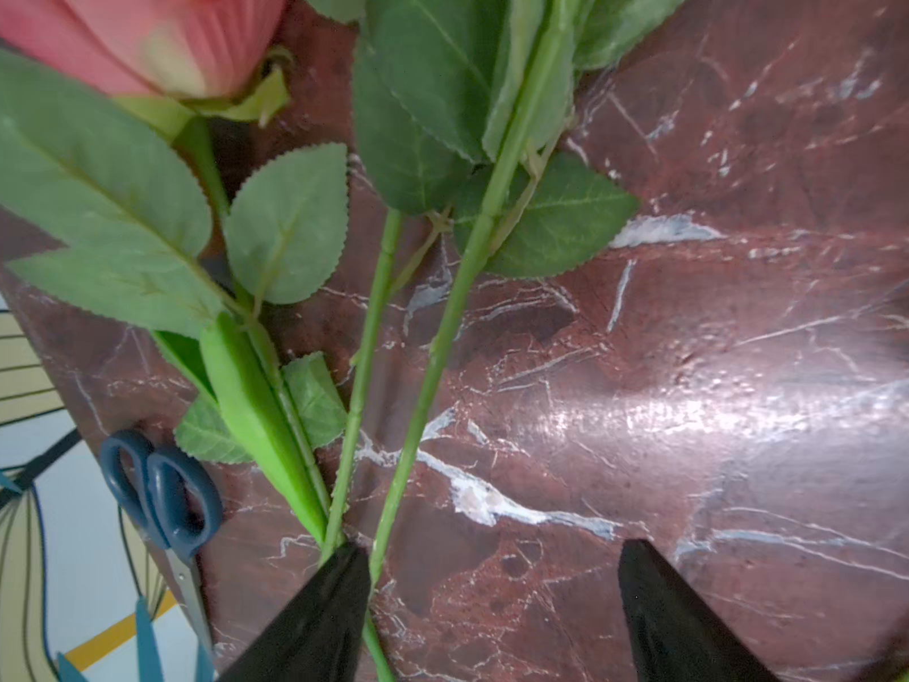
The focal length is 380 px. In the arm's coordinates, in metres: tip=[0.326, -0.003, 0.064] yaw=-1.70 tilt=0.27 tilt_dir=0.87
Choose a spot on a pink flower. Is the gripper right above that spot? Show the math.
Pink flower: pixel (182, 48)
Spot straight below the gripper: (524, 439)
Gap right in the image ≈ -0.077 m
Gap up in the image ≈ 0.110 m
Image right, in the arm's axes = (cos(yaw), sin(yaw)) = (cos(-1.70), sin(-1.70)) = (-0.129, -0.992)
Image up, in the arm's axes = (-sin(yaw), cos(yaw)) = (0.992, -0.129)
Move = gap right × image right + gap up × image up = -0.077 × (-0.129, -0.992) + 0.110 × (0.992, -0.129) = (0.119, 0.062) m
Target = tip + move = (0.326, -0.003) + (0.119, 0.062) = (0.445, 0.059) m
Length of the move = √(0.119² + 0.062²) = 0.134 m
Lined up (within 0.02 m)? 0.134 ≥ 0.02, so no
